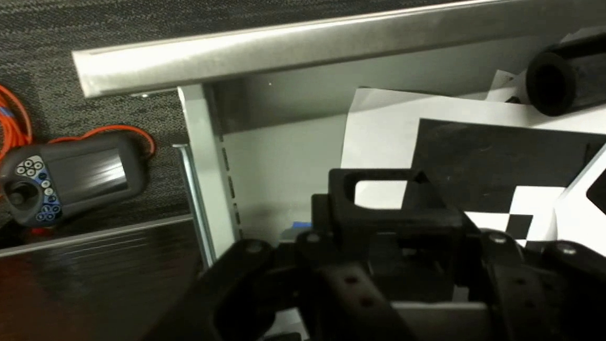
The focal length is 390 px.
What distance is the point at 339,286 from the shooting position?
93 millimetres

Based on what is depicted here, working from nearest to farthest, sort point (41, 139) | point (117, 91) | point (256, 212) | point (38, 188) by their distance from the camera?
point (117, 91) < point (256, 212) < point (38, 188) < point (41, 139)

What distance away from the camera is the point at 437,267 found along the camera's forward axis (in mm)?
138

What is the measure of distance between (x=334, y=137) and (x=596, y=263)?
153mm

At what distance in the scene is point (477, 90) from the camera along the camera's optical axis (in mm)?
246

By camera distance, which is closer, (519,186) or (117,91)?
(117,91)

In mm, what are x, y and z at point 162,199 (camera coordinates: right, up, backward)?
(-343, -70, -956)

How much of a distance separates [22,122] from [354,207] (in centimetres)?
94.3

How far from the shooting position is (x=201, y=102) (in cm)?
16.6

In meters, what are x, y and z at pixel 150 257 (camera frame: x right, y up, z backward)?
(-0.265, -0.152, -0.681)

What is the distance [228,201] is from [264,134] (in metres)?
0.058

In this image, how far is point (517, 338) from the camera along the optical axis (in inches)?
2.94

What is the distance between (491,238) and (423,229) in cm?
2.2

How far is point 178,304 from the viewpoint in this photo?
0.094 meters

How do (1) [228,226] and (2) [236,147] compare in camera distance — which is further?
(2) [236,147]

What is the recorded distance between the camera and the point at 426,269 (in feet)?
0.452

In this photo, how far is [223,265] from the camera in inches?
4.29

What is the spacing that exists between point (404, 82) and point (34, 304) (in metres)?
0.623

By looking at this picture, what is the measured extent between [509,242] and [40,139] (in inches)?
39.06

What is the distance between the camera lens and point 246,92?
22.3cm

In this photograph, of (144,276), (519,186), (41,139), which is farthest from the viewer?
(41,139)

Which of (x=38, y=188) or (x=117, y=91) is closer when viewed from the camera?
(x=117, y=91)

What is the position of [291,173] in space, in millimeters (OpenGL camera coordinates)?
(-7, -2, -242)
